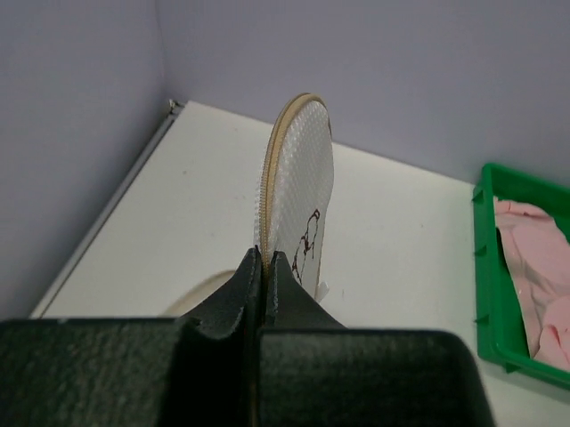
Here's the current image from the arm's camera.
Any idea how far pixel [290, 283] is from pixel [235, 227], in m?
0.453 m
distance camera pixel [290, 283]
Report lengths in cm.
10.4 cm
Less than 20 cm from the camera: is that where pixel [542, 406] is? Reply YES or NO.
NO
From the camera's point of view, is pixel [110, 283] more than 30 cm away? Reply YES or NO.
YES
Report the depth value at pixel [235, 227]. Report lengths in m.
0.550 m
